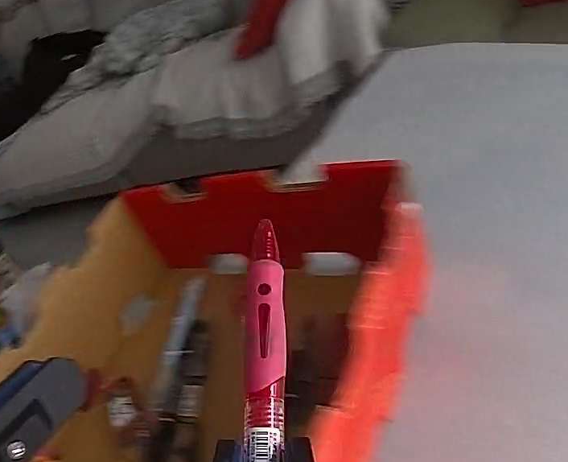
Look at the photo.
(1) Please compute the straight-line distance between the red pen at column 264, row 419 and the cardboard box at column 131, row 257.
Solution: 33.0 cm
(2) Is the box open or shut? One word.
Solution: Open
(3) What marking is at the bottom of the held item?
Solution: A barcode
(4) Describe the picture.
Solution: A pink and red pen is held upright in front of an open red and brown cardboard box with various items inside, with a light grey surface to the right and a fabric-covered sofa behind.
